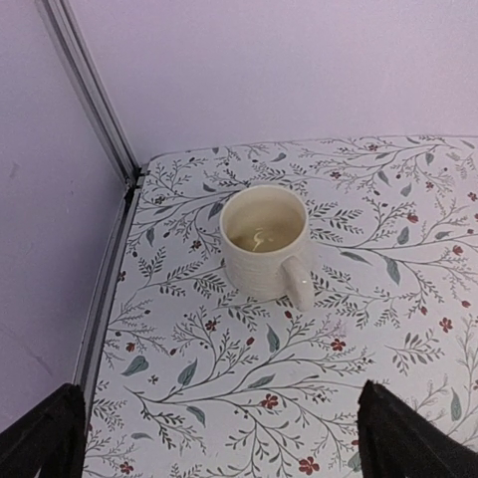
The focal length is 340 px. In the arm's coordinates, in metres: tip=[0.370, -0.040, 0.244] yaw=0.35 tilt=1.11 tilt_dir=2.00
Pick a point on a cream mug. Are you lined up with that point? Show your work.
Cream mug: at (264, 221)
Spot straight below the gripper: (261, 442)
Offset right in the picture: about 0.018 m
Offset up in the picture: about 0.233 m
Picture right, in the arm's axes = (cos(yaw), sin(yaw)) = (cos(0.35), sin(0.35)) = (0.939, 0.343)
Picture up, in the arm's axes = (-sin(yaw), cos(yaw)) = (-0.343, 0.939)
Move = offset right * picture right + offset up * picture up = 0.018 * (0.939, 0.343) + 0.233 * (-0.343, 0.939) = (-0.063, 0.225) m
Goal = tip + move = (0.370, -0.040) + (-0.063, 0.225) = (0.307, 0.185) m
Distance to move = sqrt((-0.063)^2 + 0.225^2) = 0.234 m
Lined up (within 0.02 m)? 0.234 >= 0.02, so no
